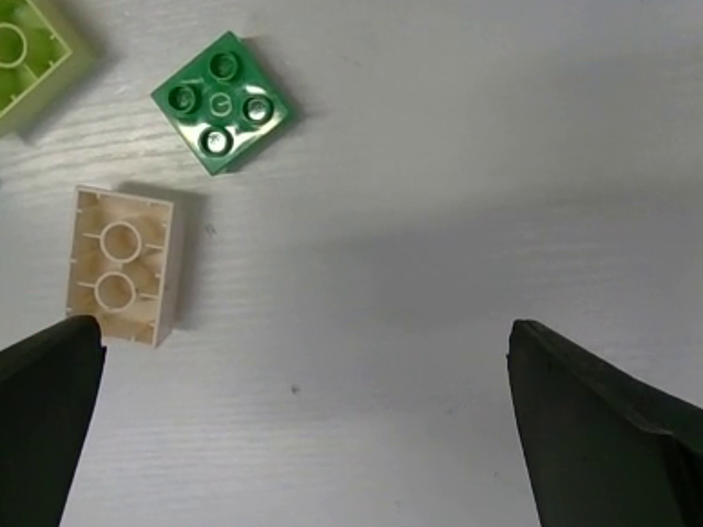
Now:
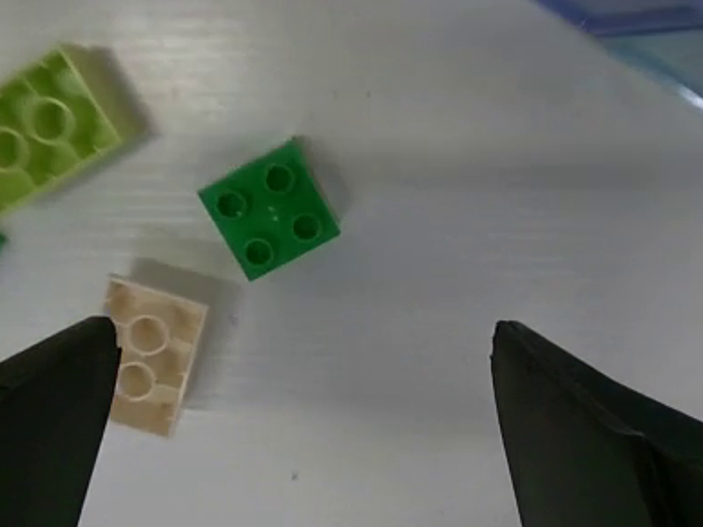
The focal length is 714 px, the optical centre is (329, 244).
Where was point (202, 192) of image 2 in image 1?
[154, 93]
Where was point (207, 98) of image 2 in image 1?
[156, 14]
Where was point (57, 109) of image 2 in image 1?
[11, 33]
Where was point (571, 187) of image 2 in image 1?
[523, 46]
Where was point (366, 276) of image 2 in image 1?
[333, 167]
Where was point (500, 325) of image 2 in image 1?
on the gripper
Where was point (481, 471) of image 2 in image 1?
[484, 361]
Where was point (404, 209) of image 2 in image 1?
[360, 93]
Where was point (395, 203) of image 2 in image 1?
[350, 89]
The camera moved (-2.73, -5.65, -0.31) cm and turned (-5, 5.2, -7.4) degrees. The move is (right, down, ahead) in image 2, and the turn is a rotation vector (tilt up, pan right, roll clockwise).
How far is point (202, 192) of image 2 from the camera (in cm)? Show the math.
Match in image 1: (154, 93)
Lens distortion: small
With the camera's turn undone = (154, 93) rotated by (5, -5.2, 7.4) degrees = (105, -5)
Parallax in y = -5 - 192 = -197 px
Pixels from centre = -5 - 244 = -249 px
Depth = (focal length * move down - pixels from centre * move ahead) / parallax = (714 * (-5.65) - (-249) * (-0.31)) / (-197) = (-4034.1 - 77.19) / (-197) = -4111.29 / (-197) = 20.9 cm
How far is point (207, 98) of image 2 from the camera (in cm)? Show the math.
Match in image 1: (156, 14)
Lens distortion: small
With the camera's turn undone = (156, 14) rotated by (5, -5.2, 7.4) degrees = (116, -90)
Parallax in y = -90 - 98 = -188 px
Pixels from centre = -90 - 244 = -334 px
Depth = (focal length * move down - pixels from centre * move ahead) / parallax = (714 * (-5.65) - (-334) * (-0.31)) / (-188) = (-4034.1 - 103.54) / (-188) = -4137.64 / (-188) = 22.0 cm
